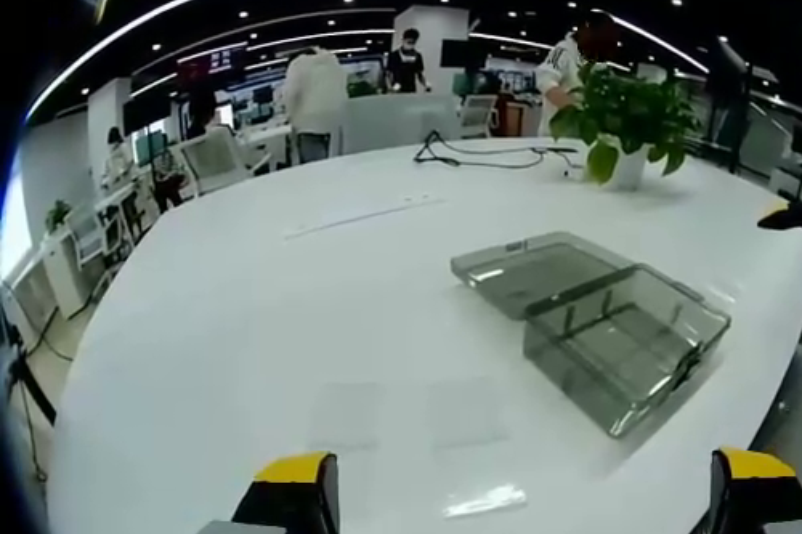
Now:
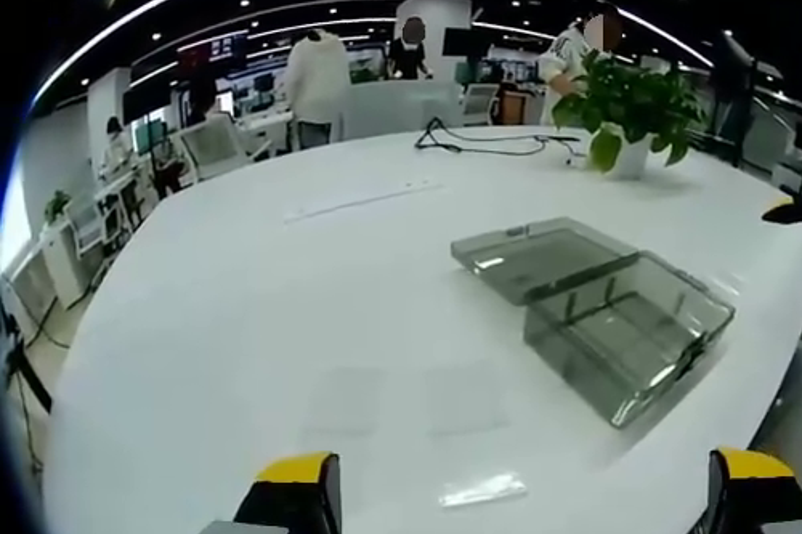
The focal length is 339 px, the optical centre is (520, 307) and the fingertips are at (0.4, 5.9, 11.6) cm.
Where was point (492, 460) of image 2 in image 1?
[493, 473]
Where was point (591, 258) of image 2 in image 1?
[588, 272]
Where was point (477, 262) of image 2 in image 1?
[474, 275]
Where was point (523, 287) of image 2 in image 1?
[522, 303]
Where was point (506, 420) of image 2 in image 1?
[505, 434]
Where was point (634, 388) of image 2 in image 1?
[631, 399]
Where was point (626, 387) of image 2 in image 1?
[622, 398]
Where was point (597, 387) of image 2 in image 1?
[594, 399]
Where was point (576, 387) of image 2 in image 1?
[575, 399]
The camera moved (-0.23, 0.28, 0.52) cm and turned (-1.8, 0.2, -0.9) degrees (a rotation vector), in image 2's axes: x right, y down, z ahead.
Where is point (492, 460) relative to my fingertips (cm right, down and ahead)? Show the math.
In image 1: (493, 473)
Lens distortion: small
Without the rotation = (493, 473) rotated by (1.8, -0.2, 0.9) degrees = (490, 460)
Parallax in x = 490 - 492 = -2 px, too small to triangulate
Depth by eye ≈ 18.8 cm
Right of the camera ≈ -1.7 cm
Down from the camera ≈ 9.2 cm
Offset = (right, down, depth) - fingertips = (-1.7, 9.2, 18.8) - (0.4, 5.9, 11.6) = (-2.1, 3.3, 7.2) cm
If I closed now, would that point be between the fingertips? no
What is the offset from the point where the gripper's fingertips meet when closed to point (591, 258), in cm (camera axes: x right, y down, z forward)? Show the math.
In image 1: (588, 272)
Lens distortion: small
Without the rotation = (588, 272) rotated by (1.8, -0.2, 0.9) degrees = (588, 262)
Parallax in y = 262 - 258 = 4 px, too small to triangulate
Depth by eye ≈ 34.1 cm
Right of the camera = (x - centre x) * depth / focal length = (591 - 520) * 34.1 / 339 = 7.1 cm
Down from the camera = (y - centre y) * depth / focal length = (258 - 307) * 34.1 / 339 = -4.9 cm
Offset = (right, down, depth) - fingertips = (7.1, -4.9, 34.1) - (0.4, 5.9, 11.6) = (6.7, -10.8, 22.5) cm
If I closed now, would that point be between the fingertips? no
